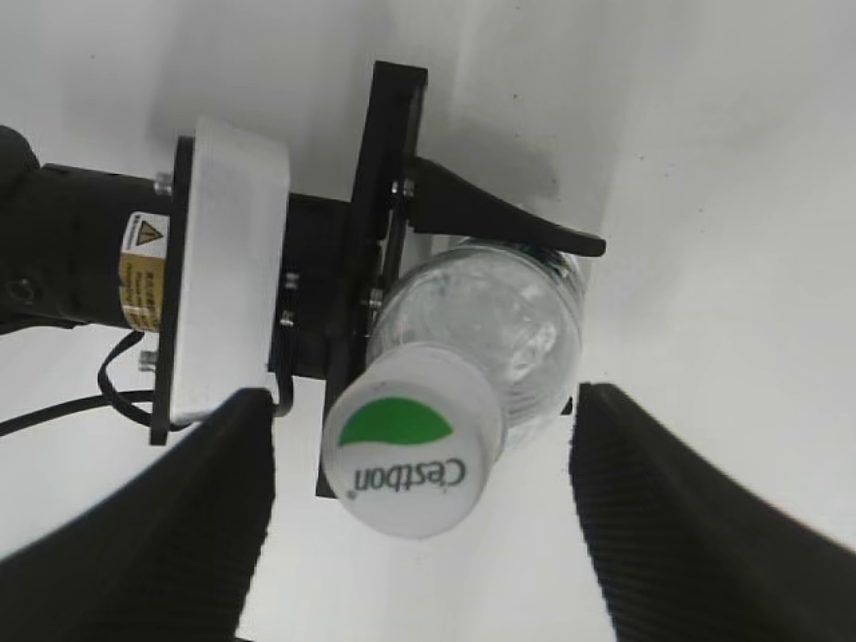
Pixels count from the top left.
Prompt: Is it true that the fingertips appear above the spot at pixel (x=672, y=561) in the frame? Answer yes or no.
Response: Yes

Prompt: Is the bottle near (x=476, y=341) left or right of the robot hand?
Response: Right

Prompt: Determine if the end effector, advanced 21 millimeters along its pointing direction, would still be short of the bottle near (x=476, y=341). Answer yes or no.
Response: Yes

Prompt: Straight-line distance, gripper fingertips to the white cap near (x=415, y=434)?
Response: 0.5 inches

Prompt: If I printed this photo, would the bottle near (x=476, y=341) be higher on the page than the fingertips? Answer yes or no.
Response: Yes

